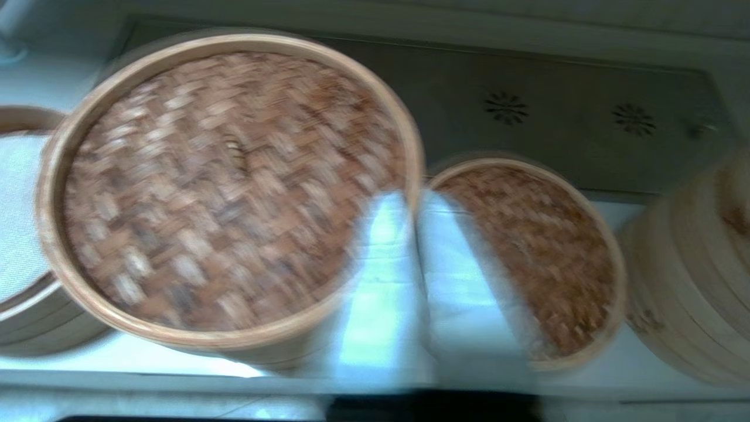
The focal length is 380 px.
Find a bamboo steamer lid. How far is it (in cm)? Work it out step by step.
Location: (542, 227)
Opposite edges: (490, 157), (601, 349)
Apparent size = sqrt((601 - 490)^2 + (349 - 157)^2) = 222 px
Real size: about 27.4 cm
Depth = focal length * real size / apparent size = 380 * 27.4 / 222 = 46.9 cm
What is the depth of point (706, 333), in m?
0.439
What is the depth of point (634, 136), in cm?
69.7
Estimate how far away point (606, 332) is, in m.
0.430
